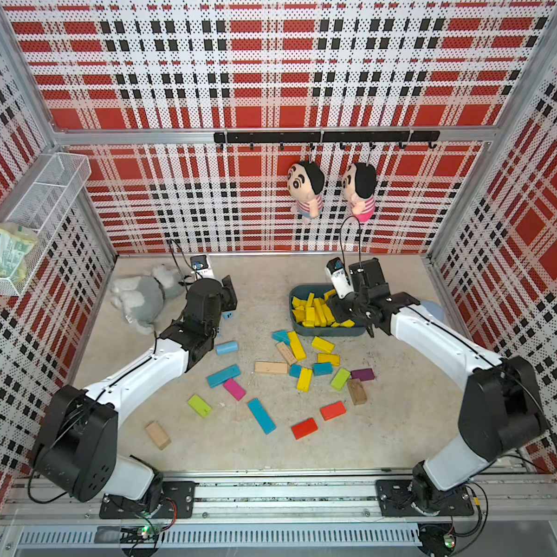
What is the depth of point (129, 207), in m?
1.123
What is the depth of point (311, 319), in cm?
100.1
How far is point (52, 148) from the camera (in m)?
0.907
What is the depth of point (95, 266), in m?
1.186
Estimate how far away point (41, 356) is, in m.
0.883
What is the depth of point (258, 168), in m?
1.018
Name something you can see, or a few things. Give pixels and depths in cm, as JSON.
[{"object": "yellow-green packet in basket", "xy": [3, 249], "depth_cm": 63.7}, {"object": "black hook rail", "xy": [220, 138], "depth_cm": 89.7}, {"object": "blue-shirt hanging plush doll", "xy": [305, 179], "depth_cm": 92.2}]
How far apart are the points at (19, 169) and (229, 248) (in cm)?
67.5
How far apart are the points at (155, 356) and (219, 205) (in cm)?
68.6
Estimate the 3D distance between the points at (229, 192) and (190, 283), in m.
0.320
